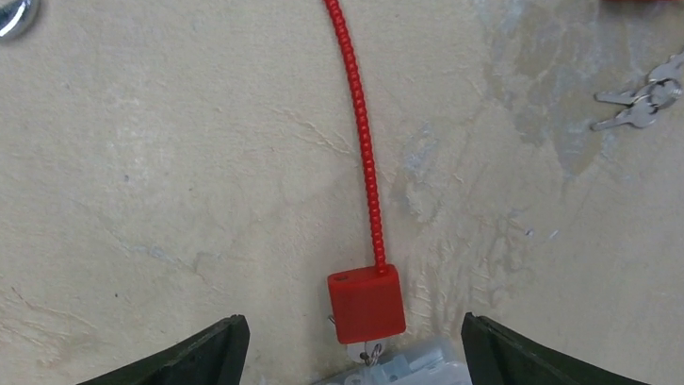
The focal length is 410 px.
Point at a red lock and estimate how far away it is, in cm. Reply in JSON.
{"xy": [363, 291], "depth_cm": 18.9}
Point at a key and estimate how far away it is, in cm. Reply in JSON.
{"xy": [637, 114], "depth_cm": 19.3}
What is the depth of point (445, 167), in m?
0.194
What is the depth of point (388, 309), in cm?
19.3
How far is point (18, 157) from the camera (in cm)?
17.5
